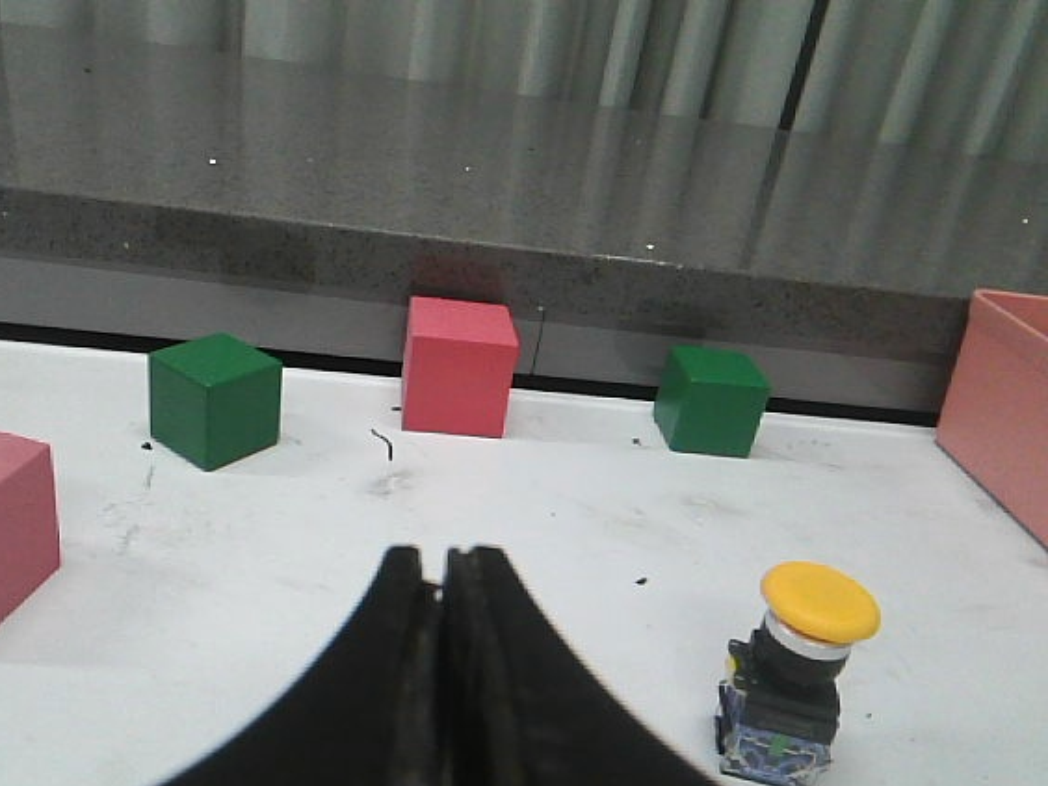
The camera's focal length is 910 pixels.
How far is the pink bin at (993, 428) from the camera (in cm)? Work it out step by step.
Actual size ≈ 12.8 cm
Opposite edges: (992, 290), (992, 495)
Size in pixels = 495 − 290 = 205 px
Depth = focal length × actual size / size in pixels = 910 × 12.8 / 205 = 56.8 cm
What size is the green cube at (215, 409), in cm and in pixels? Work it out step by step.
Actual size ≈ 7.1 cm
Opposite edges: (215, 335), (215, 467)
Size in pixels = 467 − 335 = 132 px
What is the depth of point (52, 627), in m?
0.35
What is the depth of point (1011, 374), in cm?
52.4
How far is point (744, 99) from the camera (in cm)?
115.6
